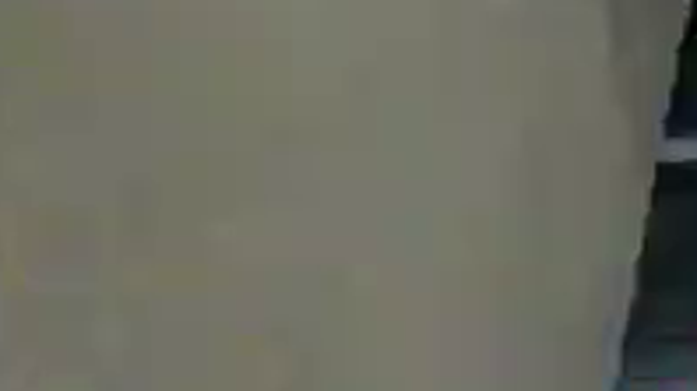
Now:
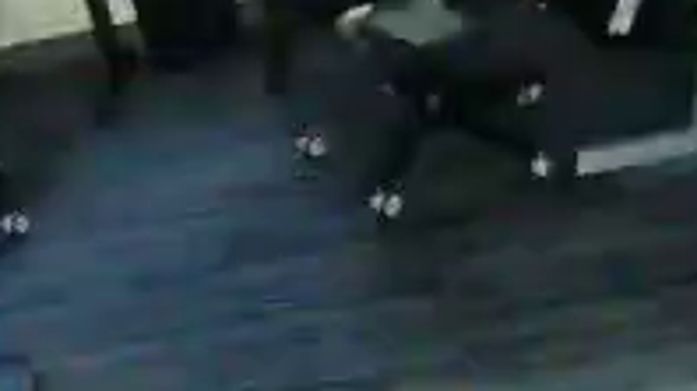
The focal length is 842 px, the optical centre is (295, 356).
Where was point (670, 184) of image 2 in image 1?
out of view
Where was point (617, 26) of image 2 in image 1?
out of view
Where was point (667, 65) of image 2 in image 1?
out of view
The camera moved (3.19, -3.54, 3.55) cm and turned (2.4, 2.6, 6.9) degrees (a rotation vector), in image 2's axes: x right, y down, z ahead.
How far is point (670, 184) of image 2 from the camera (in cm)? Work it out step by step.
In image 1: out of view, so can't triangulate
Depth ≈ 181.7 cm
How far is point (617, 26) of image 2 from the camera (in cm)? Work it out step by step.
In image 1: out of view, so can't triangulate
Depth ≈ 232.5 cm
